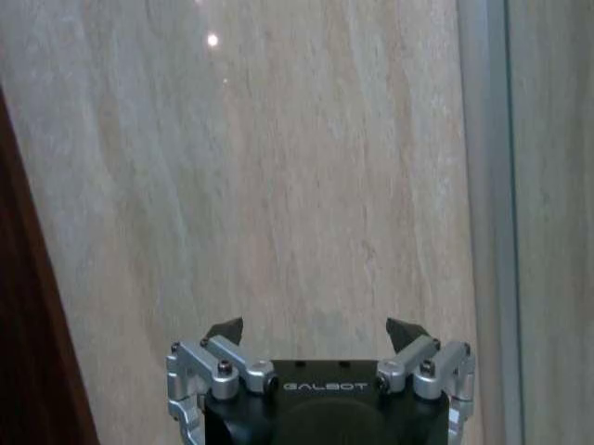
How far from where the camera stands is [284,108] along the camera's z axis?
0.313 meters

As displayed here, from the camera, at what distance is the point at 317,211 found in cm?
32.8

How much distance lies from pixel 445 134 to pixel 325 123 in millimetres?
135

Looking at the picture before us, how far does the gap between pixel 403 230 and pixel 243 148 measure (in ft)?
0.617

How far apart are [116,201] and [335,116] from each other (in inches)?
9.31

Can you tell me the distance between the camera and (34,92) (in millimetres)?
288

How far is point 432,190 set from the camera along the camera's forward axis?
0.337 m

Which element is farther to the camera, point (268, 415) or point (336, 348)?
point (336, 348)

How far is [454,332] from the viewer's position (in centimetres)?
35.9

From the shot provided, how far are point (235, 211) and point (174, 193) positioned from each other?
0.063 meters

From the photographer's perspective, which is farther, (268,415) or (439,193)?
(439,193)

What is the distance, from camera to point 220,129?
30.9 cm

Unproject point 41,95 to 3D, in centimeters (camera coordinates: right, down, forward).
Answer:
(-25.0, -9.6, 28.9)

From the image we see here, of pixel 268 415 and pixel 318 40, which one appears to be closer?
pixel 268 415

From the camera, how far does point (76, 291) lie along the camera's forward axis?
31.4 cm

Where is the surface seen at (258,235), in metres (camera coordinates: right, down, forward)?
(-0.044, 0.006, 0.326)

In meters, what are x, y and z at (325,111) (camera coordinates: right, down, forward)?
(0.027, -0.092, 0.317)

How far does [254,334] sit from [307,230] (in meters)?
0.106

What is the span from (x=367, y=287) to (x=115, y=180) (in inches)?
11.07

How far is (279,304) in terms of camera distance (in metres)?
0.337

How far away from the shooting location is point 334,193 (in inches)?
12.90
